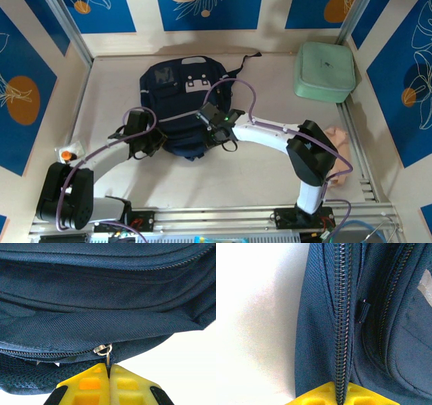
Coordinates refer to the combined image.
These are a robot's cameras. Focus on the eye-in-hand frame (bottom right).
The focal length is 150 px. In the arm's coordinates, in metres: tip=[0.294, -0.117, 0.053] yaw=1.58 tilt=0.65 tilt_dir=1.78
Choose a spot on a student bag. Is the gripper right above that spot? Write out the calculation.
Student bag: at (398, 357)
Where the gripper would land: (331, 382)
Gap right in the image ≈ 0.052 m
Gap up in the image ≈ 0.009 m
Image right, in the arm's axes = (cos(yaw), sin(yaw)) = (cos(1.58), sin(1.58)) = (-0.009, 1.000)
Image up, in the arm's axes = (-sin(yaw), cos(yaw)) = (-1.000, -0.009)
Move = gap right × image right + gap up × image up = 0.052 × (-0.009, 1.000) + 0.009 × (-1.000, -0.009) = (-0.009, 0.052) m
New position = tip + move = (0.294, -0.117) + (-0.009, 0.052) = (0.285, -0.065) m
Length of the move = √((-0.009)² + 0.052²) = 0.053 m
Lined up (within 0.02 m)? 0.053 ≥ 0.02, so no
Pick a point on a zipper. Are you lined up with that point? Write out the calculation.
Zipper: at (342, 319)
Where the gripper would land: (331, 382)
Gap right in the image ≈ -0.008 m, ignoring height (the point only appears right of the landing spot because of the viewpoint)
Gap up in the image ≈ 0.049 m
Image right, in the arm's axes = (cos(yaw), sin(yaw)) = (cos(1.58), sin(1.58)) = (-0.009, 1.000)
Image up, in the arm's axes = (-sin(yaw), cos(yaw)) = (-1.000, -0.009)
Move = gap right × image right + gap up × image up = -0.008 × (-0.009, 1.000) + 0.049 × (-1.000, -0.009) = (-0.049, -0.008) m
New position = tip + move = (0.294, -0.117) + (-0.049, -0.008) = (0.245, -0.125) m
Length of the move = √((-0.049)² + (-0.008)²) = 0.050 m
Lined up (within 0.02 m)? 0.050 ≥ 0.02, so no
